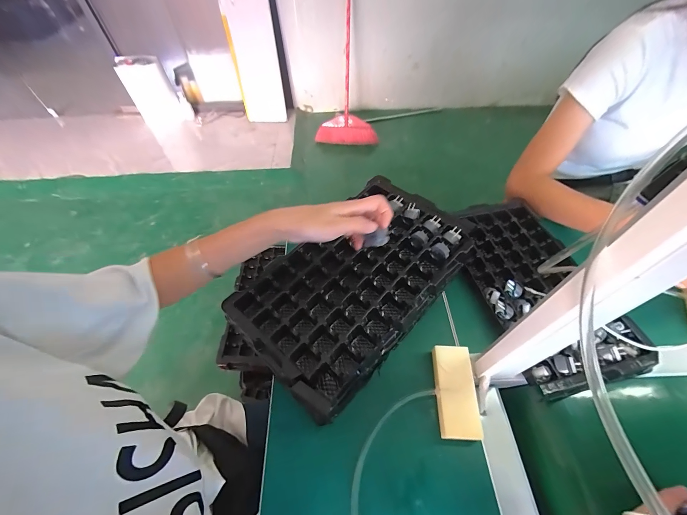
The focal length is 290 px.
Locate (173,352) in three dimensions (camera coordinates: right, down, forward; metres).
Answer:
(-0.775, 0.433, 1.325)

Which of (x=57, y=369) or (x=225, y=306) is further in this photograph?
(x=225, y=306)

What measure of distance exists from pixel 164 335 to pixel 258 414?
1051 millimetres

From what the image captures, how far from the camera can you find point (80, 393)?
234mm

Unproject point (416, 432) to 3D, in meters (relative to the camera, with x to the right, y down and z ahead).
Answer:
(0.103, 0.246, 0.409)

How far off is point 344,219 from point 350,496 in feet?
1.113

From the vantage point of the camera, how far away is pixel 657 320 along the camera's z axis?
1.574 ft

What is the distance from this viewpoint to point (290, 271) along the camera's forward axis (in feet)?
1.461

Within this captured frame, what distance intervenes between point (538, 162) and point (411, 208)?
0.365 metres

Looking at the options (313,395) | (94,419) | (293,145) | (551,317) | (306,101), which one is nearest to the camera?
(94,419)

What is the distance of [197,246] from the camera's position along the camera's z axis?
0.371 meters

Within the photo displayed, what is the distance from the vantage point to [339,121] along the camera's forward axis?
2125 millimetres

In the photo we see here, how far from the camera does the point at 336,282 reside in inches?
17.00

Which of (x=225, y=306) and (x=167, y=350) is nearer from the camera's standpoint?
(x=225, y=306)

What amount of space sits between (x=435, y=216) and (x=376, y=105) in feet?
7.667

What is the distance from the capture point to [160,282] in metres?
0.396

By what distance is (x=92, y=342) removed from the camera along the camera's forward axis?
0.289m

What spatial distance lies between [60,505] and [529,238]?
2.285ft

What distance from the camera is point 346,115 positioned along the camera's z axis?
6.894 feet

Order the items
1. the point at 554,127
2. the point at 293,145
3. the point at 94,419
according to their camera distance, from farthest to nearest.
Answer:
1. the point at 293,145
2. the point at 554,127
3. the point at 94,419

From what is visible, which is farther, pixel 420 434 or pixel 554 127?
pixel 554 127

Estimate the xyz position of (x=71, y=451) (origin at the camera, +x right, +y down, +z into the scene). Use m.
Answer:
(-0.184, 0.131, 0.198)

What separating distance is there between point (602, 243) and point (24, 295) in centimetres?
44.6
